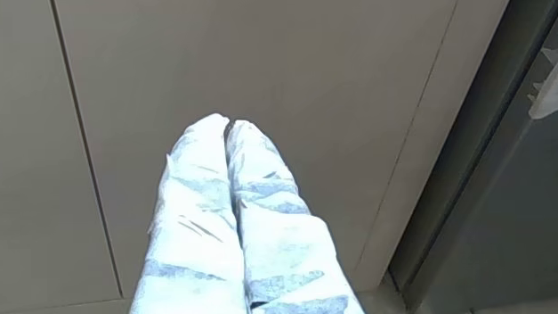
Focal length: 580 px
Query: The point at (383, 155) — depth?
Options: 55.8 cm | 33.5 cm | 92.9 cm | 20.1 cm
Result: 92.9 cm
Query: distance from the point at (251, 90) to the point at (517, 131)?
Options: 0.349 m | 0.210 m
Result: 0.349 m
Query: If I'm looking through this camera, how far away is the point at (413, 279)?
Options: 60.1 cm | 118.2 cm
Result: 118.2 cm
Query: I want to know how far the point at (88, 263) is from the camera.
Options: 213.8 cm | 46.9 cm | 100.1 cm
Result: 100.1 cm
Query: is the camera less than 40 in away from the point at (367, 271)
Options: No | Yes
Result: No
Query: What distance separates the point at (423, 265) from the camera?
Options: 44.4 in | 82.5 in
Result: 44.4 in
